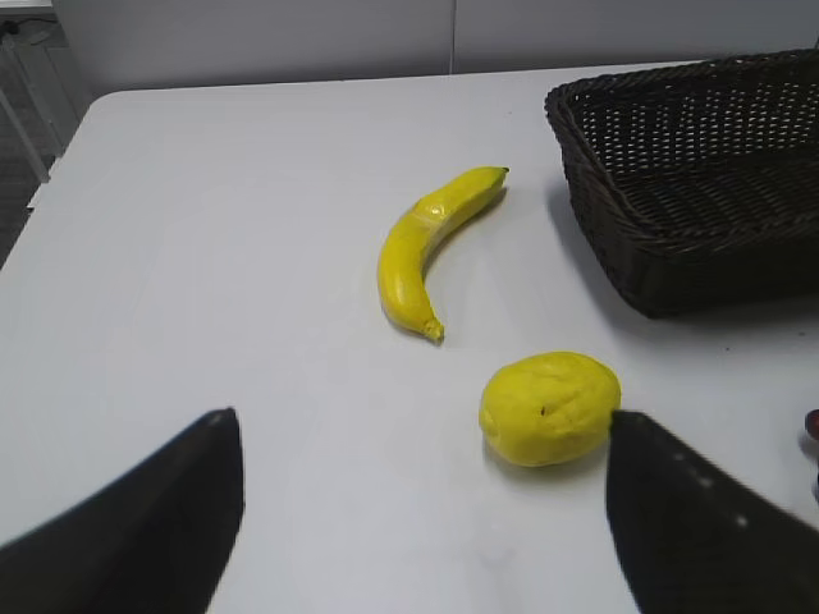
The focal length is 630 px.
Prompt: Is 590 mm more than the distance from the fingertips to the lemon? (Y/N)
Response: Y

